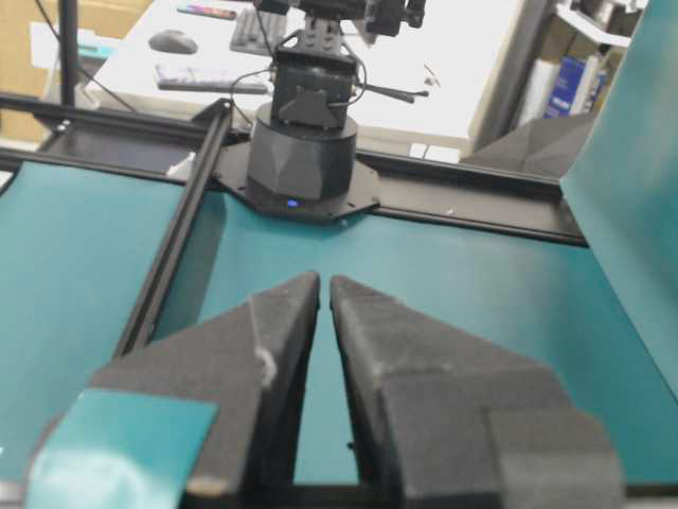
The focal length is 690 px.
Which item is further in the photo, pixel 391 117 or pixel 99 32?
pixel 99 32

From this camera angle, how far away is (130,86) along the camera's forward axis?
121.8 centimetres

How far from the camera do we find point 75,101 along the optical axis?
0.995 metres

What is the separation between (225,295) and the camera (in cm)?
64.0

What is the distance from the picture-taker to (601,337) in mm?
693

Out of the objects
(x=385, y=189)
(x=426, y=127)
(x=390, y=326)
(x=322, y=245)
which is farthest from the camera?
(x=426, y=127)

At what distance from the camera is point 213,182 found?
0.815 metres

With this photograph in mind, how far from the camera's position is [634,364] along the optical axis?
66.4 cm

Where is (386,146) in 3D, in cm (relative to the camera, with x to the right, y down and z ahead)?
(10.1, -23.1, 135.2)

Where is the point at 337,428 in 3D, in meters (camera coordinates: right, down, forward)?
(0.002, 0.125, 0.523)

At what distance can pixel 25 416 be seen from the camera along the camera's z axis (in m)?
0.481

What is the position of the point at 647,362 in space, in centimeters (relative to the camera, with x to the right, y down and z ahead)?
(30.6, 9.5, 67.1)

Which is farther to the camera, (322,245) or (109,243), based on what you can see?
(322,245)

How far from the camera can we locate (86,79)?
3.896 feet

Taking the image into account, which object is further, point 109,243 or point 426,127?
point 426,127

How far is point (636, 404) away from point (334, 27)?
0.476 m

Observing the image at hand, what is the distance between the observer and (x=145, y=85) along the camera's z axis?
4.061 feet

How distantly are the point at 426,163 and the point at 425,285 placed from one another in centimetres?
29.0

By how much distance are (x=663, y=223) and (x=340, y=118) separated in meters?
0.362

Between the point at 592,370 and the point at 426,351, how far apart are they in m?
0.606

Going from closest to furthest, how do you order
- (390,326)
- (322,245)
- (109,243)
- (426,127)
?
1. (390,326)
2. (109,243)
3. (322,245)
4. (426,127)

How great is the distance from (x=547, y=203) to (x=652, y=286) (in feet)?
0.886

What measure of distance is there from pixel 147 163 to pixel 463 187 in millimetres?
420
